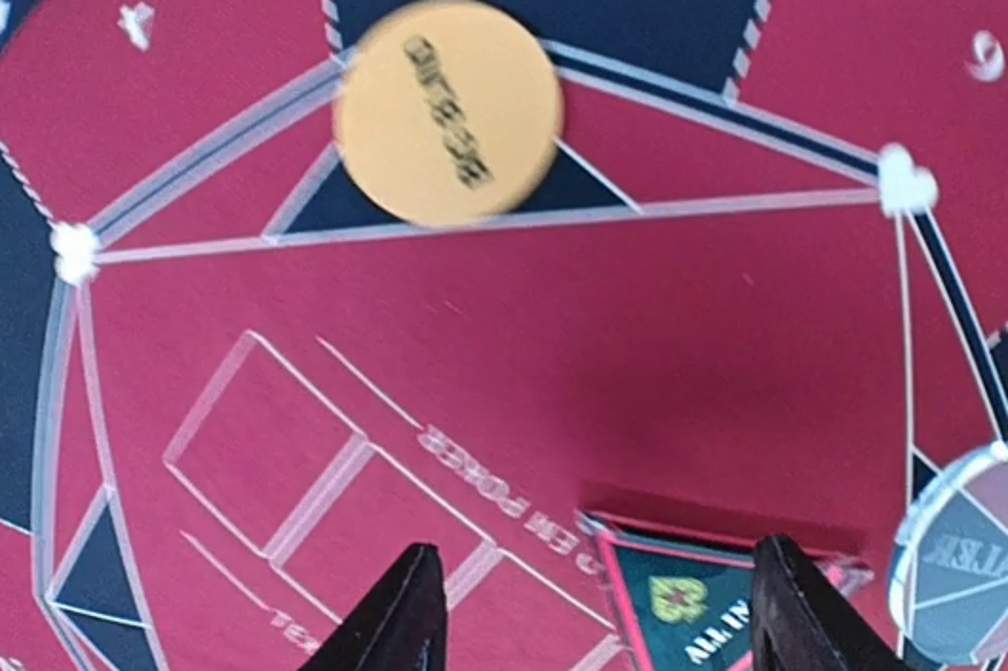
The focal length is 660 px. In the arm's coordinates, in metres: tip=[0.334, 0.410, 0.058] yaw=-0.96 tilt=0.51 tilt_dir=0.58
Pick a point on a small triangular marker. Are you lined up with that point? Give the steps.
Small triangular marker: at (670, 599)
Spot straight below the gripper: (595, 490)
Offset right in the picture ≈ 0.017 m
Offset up in the picture ≈ -0.026 m
Picture right, in the arm's axes = (cos(yaw), sin(yaw)) = (cos(-0.96), sin(-0.96)) = (0.574, -0.819)
Picture up, in the arm's axes = (-sin(yaw), cos(yaw)) = (0.819, 0.574)
Move = offset right * picture right + offset up * picture up = 0.017 * (0.574, -0.819) + (-0.026) * (0.819, 0.574) = (-0.012, -0.029) m
Goal = tip + move = (0.334, 0.410) + (-0.012, -0.029) = (0.322, 0.381) m
Length of the move = sqrt((-0.012)^2 + (-0.029)^2) = 0.031 m
Lined up (within 0.02 m)? 0.031 >= 0.02, so no
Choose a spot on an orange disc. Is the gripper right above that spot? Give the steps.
Orange disc: at (449, 111)
Spot straight below the gripper: (595, 490)
Offset right in the picture ≈ -0.029 m
Offset up in the picture ≈ 0.082 m
Picture right, in the arm's axes = (cos(yaw), sin(yaw)) = (cos(-0.96), sin(-0.96)) = (0.574, -0.819)
Picture up, in the arm's axes = (-sin(yaw), cos(yaw)) = (0.819, 0.574)
Move = offset right * picture right + offset up * picture up = -0.029 * (0.574, -0.819) + 0.082 * (0.819, 0.574) = (0.051, 0.071) m
Goal = tip + move = (0.334, 0.410) + (0.051, 0.071) = (0.385, 0.481) m
Length of the move = sqrt(0.051^2 + 0.071^2) = 0.087 m
Lined up (within 0.02 m)? 0.087 >= 0.02, so no
